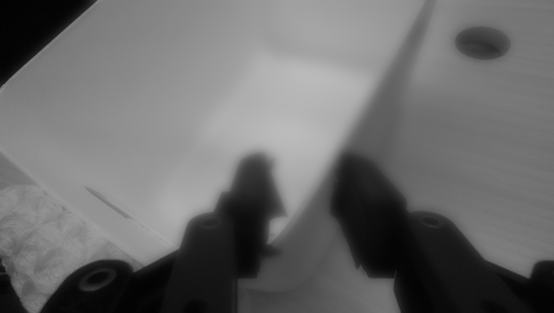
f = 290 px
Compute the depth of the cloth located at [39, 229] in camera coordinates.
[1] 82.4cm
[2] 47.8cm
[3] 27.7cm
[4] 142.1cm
[3] 27.7cm
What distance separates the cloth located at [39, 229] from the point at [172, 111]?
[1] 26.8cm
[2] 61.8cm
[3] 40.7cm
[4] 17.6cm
[4] 17.6cm
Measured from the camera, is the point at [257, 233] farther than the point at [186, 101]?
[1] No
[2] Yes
[1] No
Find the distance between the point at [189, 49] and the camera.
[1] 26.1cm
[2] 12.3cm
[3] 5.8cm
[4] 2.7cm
[1] 26.1cm
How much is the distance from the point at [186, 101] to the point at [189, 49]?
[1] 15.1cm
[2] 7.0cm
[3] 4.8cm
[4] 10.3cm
[3] 4.8cm
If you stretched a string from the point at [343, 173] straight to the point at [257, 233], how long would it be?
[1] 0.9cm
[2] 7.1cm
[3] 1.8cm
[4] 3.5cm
[4] 3.5cm
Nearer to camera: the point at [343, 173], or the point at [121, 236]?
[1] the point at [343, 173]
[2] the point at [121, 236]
[1] the point at [343, 173]
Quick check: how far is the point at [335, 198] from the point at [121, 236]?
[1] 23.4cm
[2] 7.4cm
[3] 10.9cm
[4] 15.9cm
[3] 10.9cm
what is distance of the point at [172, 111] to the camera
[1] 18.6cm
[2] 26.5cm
[2] 26.5cm
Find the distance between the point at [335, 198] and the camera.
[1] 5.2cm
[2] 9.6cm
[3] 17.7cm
[2] 9.6cm
